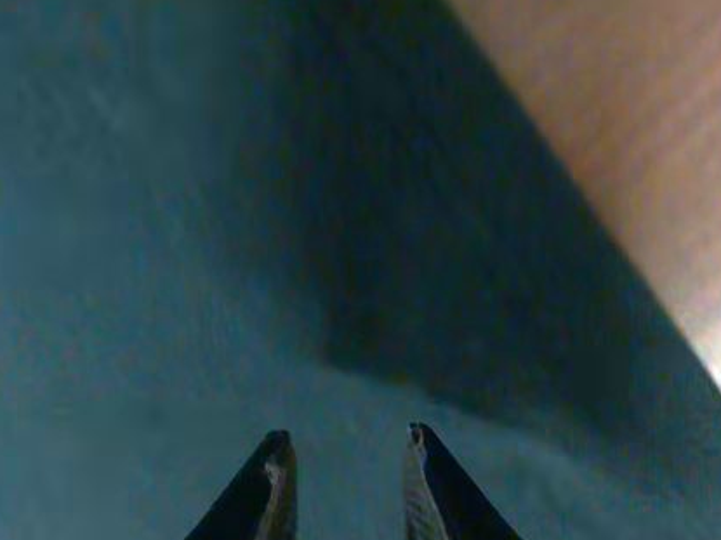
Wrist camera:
How far away from the viewer does the spot at (699, 368) sit?
9.5 cm.

For the spot at (9, 256) and the spot at (383, 374), which is farther from the camera?
The spot at (9, 256).

Is the spot at (277, 452) farther from the camera than the spot at (344, 209)? Write 1 for yes and 0 for no.
0

What's the z-distance of the spot at (527, 346) from the camera?
10.4 cm.

Find the distance between the spot at (256, 131) and the camera.
11.4 cm.

